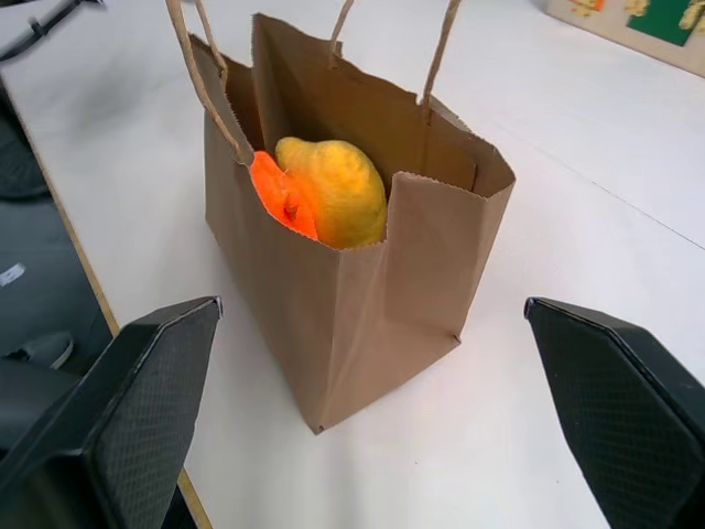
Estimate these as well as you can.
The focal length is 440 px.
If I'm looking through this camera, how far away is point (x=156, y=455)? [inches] 2.7 in
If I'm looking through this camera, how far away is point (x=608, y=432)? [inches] 2.8 in
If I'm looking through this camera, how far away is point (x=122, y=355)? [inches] 2.6 in
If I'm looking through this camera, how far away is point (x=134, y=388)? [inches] 2.5 in
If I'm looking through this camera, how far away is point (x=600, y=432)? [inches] 2.9 in
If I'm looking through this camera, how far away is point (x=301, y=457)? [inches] 9.0 in
